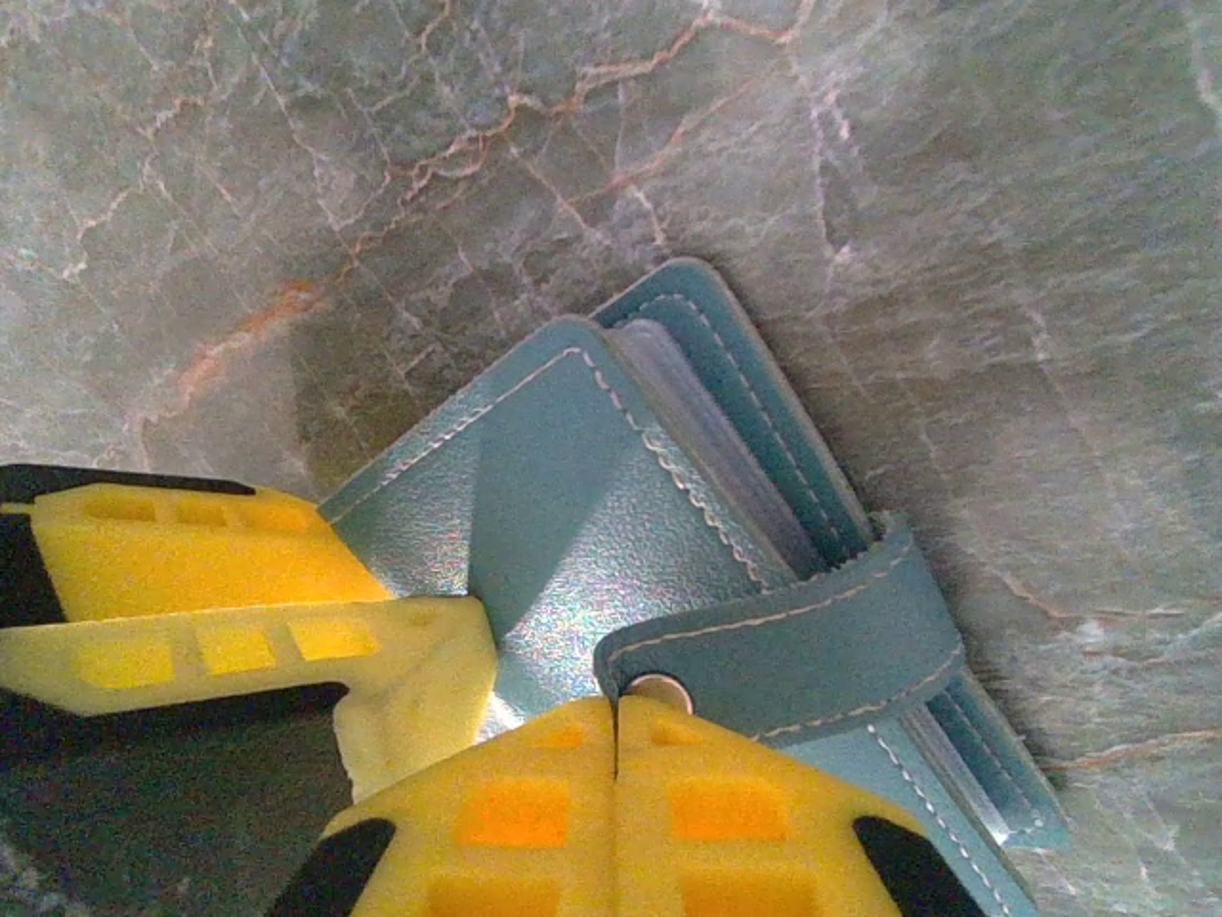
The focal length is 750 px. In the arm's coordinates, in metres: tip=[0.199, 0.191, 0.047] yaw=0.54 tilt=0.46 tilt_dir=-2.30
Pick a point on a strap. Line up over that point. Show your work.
Strap: pixel (837, 650)
Going straight down, the gripper lands at: (710, 572)
Gap right in the picture ≈ 0.022 m
Gap up in the picture ≈ 0.012 m, after correcting for the viewing angle (in raw pixels, the point is below the landing spot)
Picture right, in the arm's axes = (cos(yaw), sin(yaw)) = (cos(0.54), sin(0.54)) = (0.858, 0.514)
Picture up, in the arm's axes = (-sin(yaw), cos(yaw)) = (-0.514, 0.858)
Move = gap right × picture right + gap up × picture up = 0.022 × (0.858, 0.514) + 0.012 × (-0.514, 0.858) = (0.013, 0.022) m
Target = tip + move = (0.199, 0.191) + (0.013, 0.022) = (0.212, 0.213) m
Length of the move = √(0.013² + 0.022²) = 0.026 m
Lined up before the move (within 0.02 m)? 0.026 ≥ 0.02, so no
